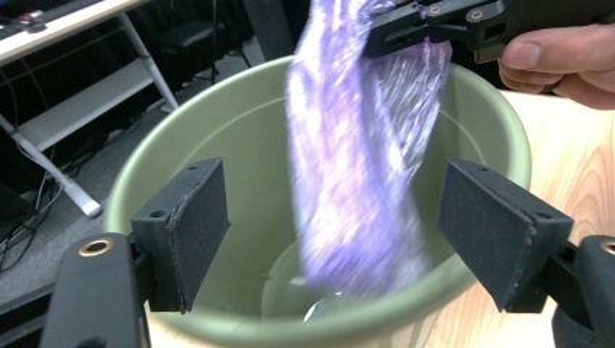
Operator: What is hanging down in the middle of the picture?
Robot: A purple plastic bag
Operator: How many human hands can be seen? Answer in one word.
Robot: One
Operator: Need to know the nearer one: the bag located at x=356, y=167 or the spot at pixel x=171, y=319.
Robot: The spot at pixel x=171, y=319.
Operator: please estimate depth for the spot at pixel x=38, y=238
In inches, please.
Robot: 56.8in.
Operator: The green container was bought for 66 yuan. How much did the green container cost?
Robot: The green container cost 66 yuan.
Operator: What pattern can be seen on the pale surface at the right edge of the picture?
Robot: The pale surface has a wood-grain pattern.
